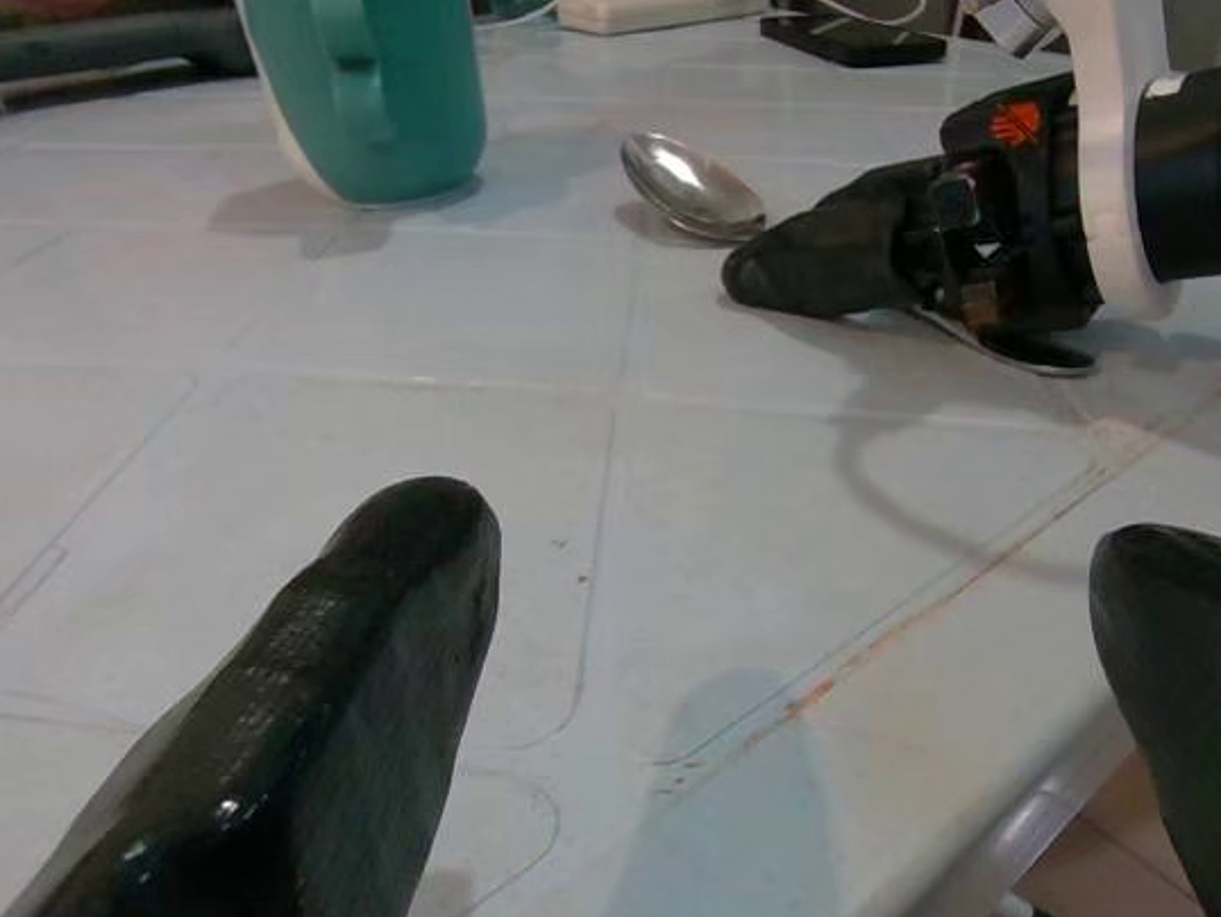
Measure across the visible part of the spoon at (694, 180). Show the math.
Real size ≈ 2.6 cm
Edge pixels: (674, 222), (706, 157)
Apparent size = √((706 − 674)² + (222 − 157)²) = 72 px
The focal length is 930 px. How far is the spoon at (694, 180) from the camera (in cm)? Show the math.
Depth = focal length × real size / apparent size = 930 × 2.6 / 72 = 33.6 cm
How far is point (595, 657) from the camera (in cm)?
16.4
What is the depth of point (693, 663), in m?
0.163
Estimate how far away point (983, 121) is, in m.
0.225
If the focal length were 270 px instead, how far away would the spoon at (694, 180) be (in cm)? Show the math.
Depth = focal length × real size / apparent size = 270 × 2.6 / 72 = 9.8 cm
